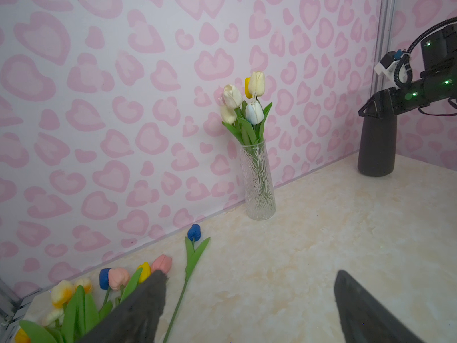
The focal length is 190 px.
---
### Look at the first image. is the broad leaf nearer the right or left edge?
left

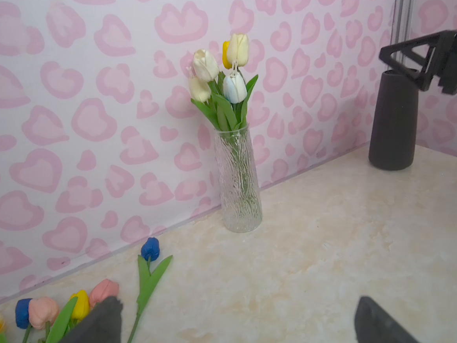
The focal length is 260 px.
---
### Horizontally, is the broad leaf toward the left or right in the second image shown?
left

